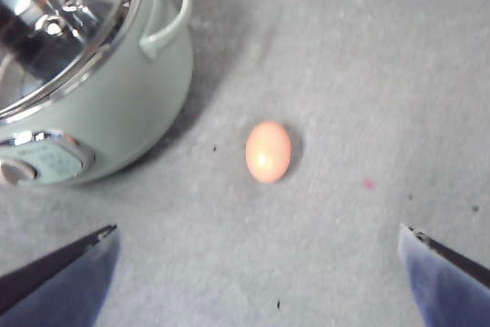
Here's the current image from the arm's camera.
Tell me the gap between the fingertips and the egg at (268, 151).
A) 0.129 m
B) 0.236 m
B)

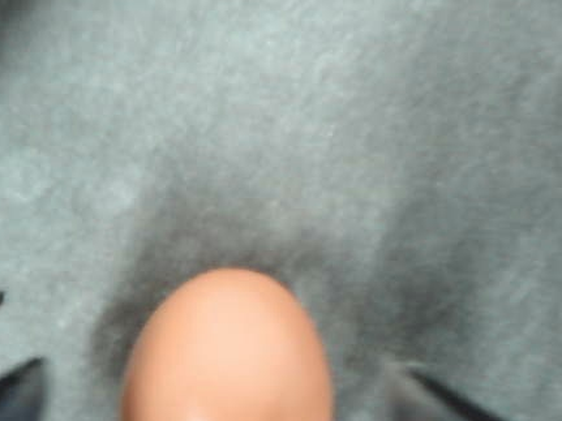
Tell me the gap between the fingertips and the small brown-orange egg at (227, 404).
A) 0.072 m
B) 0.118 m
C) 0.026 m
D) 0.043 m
C)

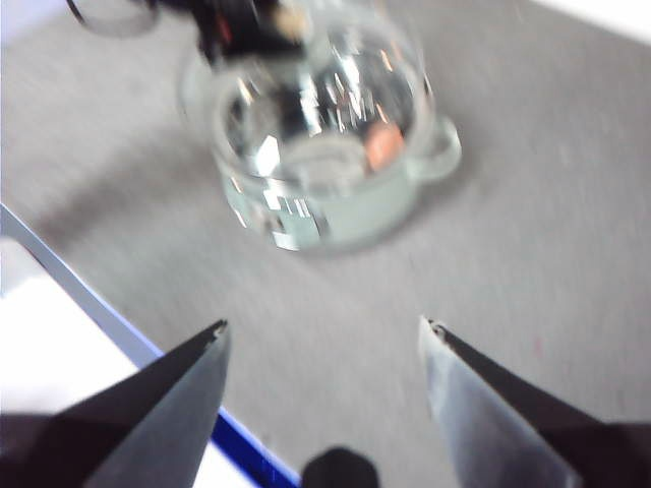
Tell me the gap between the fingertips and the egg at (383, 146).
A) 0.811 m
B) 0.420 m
B)

